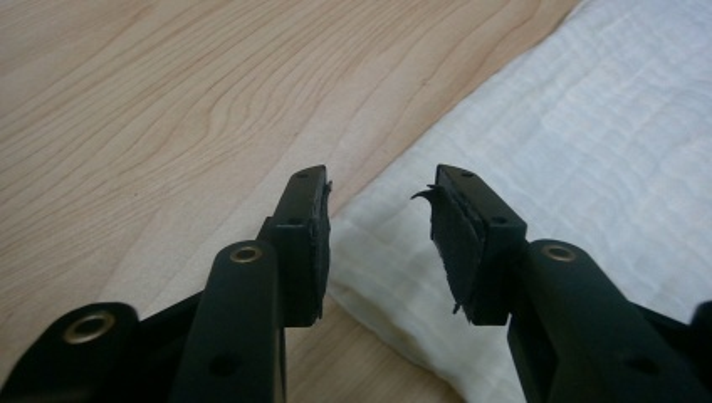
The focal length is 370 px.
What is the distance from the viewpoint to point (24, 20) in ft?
0.553

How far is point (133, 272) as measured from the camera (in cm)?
12.5

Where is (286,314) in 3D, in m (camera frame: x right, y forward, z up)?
(-0.016, 0.081, -0.025)

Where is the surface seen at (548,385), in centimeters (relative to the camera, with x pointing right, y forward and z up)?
(3.2, 6.1, -3.1)

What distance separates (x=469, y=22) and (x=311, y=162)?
0.358 feet

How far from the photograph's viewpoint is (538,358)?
2.55 inches

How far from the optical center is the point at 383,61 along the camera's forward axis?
0.549ft

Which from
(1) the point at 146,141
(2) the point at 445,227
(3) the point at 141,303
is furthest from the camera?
(1) the point at 146,141

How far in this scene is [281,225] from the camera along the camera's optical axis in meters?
0.078

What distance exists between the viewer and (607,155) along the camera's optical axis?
0.151 m

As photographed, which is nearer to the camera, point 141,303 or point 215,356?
point 215,356

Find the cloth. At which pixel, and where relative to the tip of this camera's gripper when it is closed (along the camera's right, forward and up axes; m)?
[590, 126], offset (0.091, 0.045, 0.034)

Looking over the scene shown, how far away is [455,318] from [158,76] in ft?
0.516

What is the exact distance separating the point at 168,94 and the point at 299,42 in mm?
63

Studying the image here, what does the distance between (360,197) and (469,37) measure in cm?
10.0

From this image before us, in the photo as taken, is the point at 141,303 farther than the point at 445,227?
Yes

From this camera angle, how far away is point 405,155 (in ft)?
0.485

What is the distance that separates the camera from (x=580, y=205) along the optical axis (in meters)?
0.141
